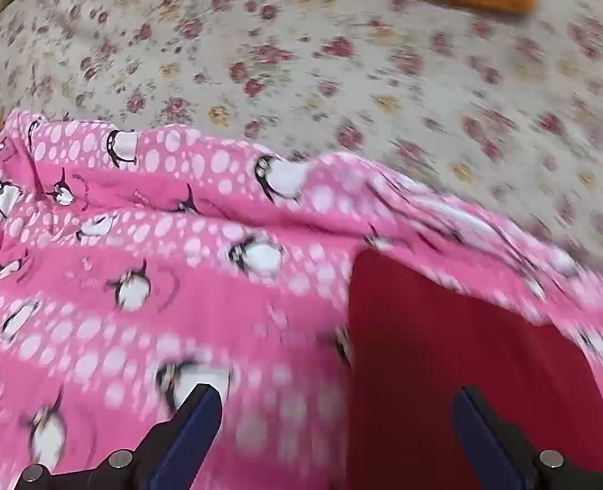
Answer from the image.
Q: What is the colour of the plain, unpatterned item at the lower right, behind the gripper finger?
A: The item is dark red.
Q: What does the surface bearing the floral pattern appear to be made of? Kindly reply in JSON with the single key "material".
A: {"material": "fabric"}
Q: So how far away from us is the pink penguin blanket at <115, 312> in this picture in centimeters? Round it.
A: 24
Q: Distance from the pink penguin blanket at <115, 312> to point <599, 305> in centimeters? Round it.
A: 51
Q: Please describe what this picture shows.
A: The picture shows a pink blanket printed with penguins and pale spots, partly covered by a dark red item, lying beside a pale floral-patterned fabric, with two dark gripper fingers at the bottom edge.
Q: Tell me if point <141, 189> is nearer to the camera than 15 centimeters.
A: No
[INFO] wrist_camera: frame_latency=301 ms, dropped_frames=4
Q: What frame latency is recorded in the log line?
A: The recorded frame latency is 301 ms.
